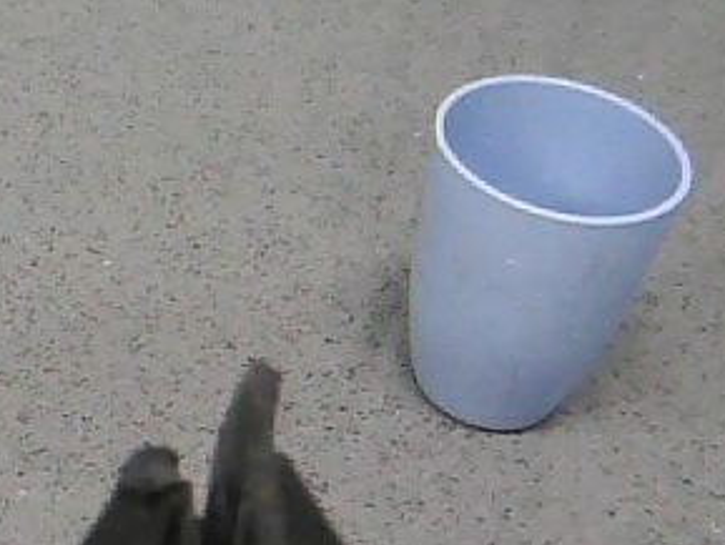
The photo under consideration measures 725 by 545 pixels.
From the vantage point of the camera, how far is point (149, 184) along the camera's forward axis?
0.51m

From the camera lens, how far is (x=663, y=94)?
63.5 centimetres

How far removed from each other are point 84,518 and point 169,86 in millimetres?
255

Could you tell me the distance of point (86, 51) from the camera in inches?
23.00

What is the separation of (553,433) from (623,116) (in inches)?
4.41

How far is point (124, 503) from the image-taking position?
0.11m

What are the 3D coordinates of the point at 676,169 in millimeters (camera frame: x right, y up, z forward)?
(95, 32, 392)

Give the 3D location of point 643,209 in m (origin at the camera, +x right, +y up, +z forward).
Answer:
(0.089, 0.020, 0.405)

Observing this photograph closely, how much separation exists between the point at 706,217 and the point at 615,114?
0.16 metres

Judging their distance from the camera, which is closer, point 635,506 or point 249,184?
point 635,506

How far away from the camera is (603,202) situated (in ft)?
1.40

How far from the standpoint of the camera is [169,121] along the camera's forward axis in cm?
54.9

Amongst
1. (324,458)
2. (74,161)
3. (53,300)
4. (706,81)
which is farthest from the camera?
(706,81)

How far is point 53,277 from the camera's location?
1.507 feet

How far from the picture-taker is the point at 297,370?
44.3cm

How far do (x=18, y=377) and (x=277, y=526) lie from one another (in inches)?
13.21

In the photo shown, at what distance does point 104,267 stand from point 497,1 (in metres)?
0.31

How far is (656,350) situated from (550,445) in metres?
0.07

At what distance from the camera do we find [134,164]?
521mm

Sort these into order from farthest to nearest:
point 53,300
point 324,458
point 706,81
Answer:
point 706,81
point 53,300
point 324,458

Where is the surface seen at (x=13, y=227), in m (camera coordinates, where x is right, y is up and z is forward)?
(-0.138, 0.018, 0.477)

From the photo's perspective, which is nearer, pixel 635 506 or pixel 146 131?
pixel 635 506
